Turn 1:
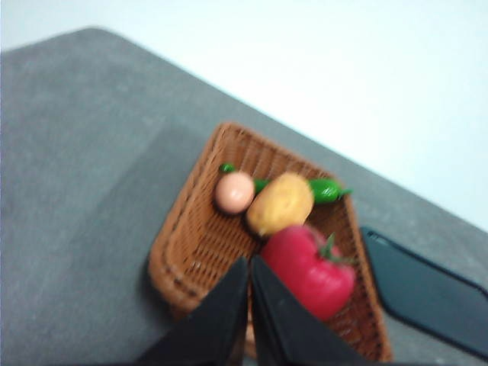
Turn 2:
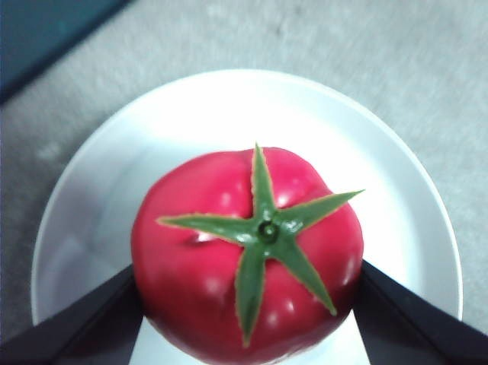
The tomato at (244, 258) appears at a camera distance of 104 mm.
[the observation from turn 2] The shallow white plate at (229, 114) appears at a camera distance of 188 mm.
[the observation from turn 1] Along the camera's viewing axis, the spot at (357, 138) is 765 mm out.
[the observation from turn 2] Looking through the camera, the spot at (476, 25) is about 253 mm away.
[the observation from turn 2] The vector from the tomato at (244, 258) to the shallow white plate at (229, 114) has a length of 104 mm.
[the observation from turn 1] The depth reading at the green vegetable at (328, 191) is 440 mm.
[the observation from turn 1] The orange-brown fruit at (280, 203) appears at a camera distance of 346 mm.
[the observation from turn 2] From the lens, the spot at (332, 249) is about 113 mm away.
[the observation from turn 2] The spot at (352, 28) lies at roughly 231 mm from the camera.
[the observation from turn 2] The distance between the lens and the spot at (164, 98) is 175 mm.
